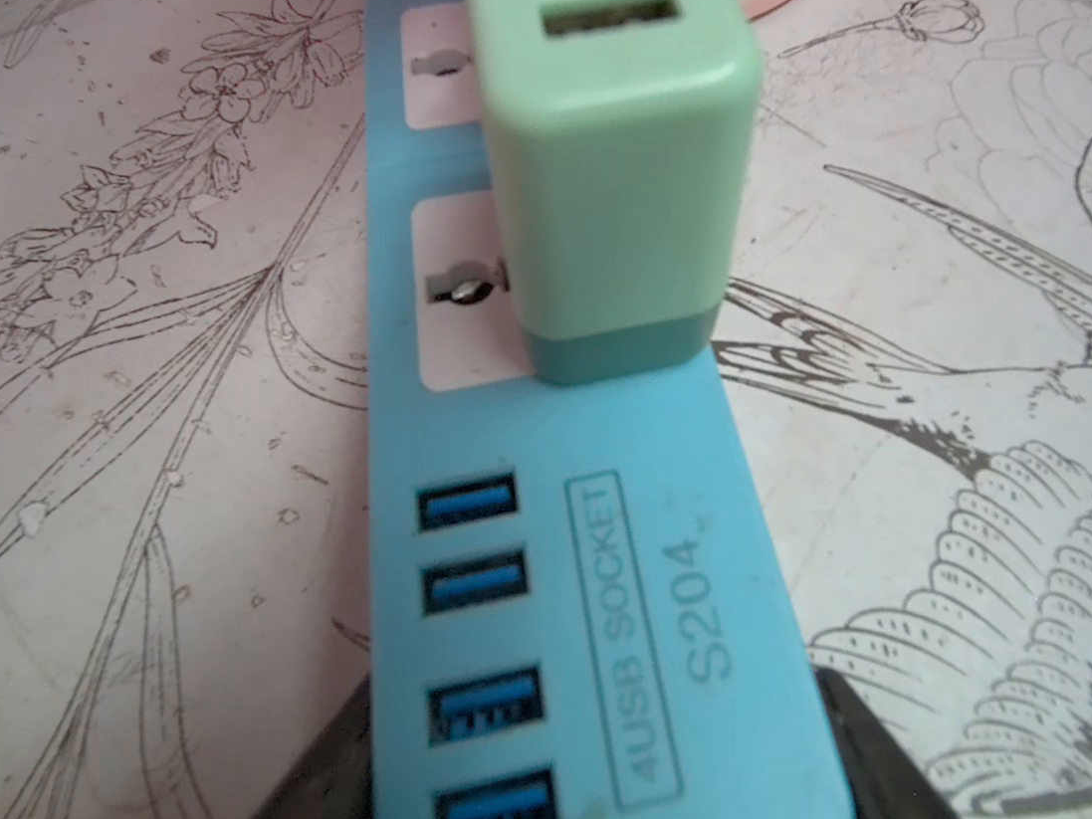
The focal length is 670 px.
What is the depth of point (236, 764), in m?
0.096
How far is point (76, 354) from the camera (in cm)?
13.2
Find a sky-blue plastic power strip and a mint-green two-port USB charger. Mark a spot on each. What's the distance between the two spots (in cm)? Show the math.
Sky-blue plastic power strip: at (611, 780), depth: about 6.3 cm
Mint-green two-port USB charger: at (617, 51), depth: about 5.9 cm
Offset across the image: about 6.3 cm
Depth offset = 6.3 - 5.9 = 0.4 cm
Total distance = sqrt(offset across the image^2 + depth offset^2) = sqrt(6.3^2 + 0.4^2) = 6.3 cm
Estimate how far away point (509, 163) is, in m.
0.061
